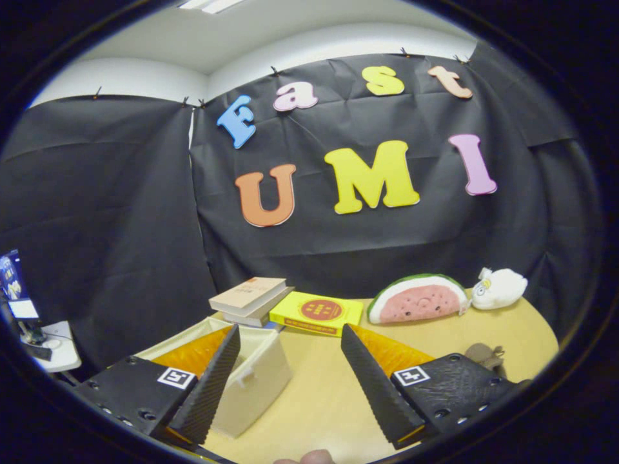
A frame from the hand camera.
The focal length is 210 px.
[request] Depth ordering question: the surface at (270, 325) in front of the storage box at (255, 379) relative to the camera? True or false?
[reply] false
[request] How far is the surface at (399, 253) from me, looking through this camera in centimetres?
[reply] 79.1
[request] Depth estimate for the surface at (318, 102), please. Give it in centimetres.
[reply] 81.4
